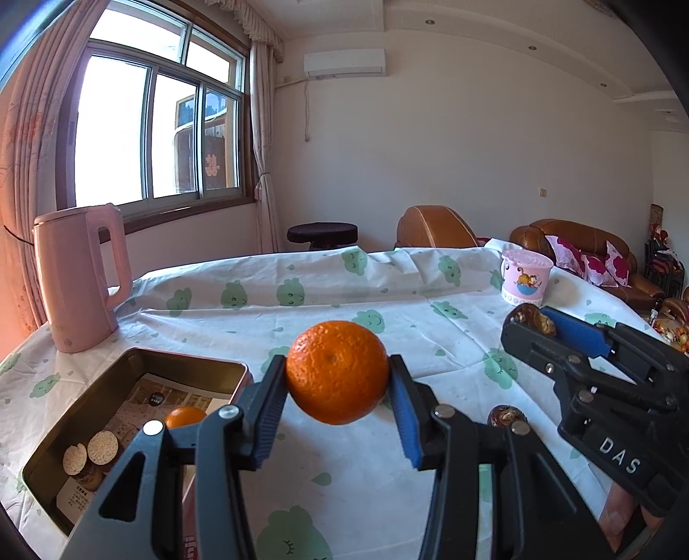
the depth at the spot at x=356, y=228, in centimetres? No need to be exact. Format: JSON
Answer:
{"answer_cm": 211}
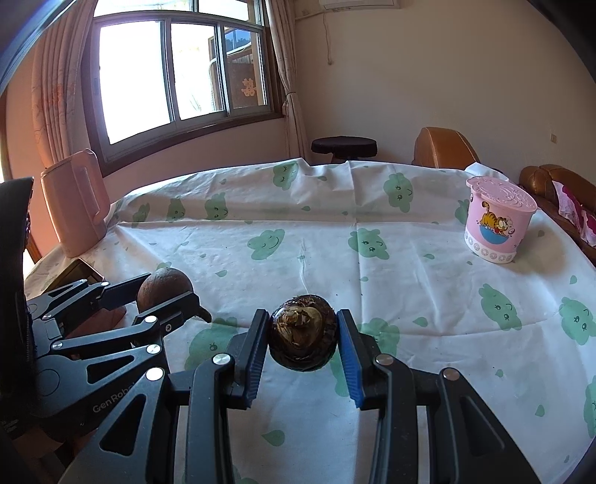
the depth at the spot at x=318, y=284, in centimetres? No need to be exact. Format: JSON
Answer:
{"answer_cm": 21}
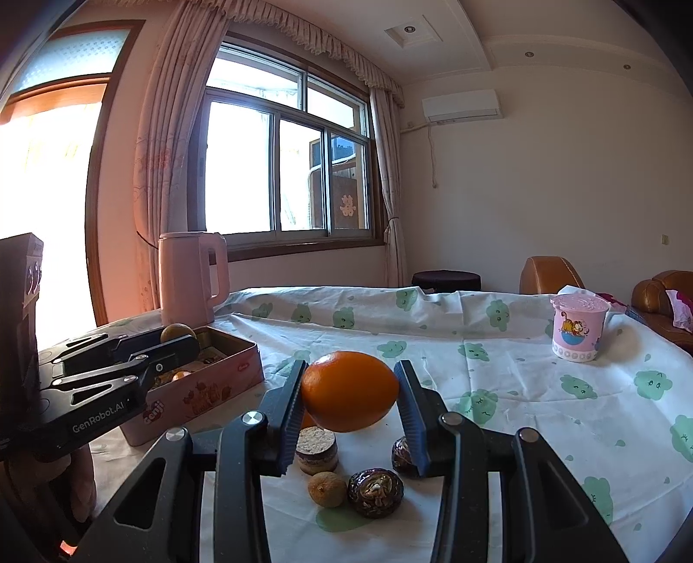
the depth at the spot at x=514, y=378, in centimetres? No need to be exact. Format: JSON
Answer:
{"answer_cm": 27}
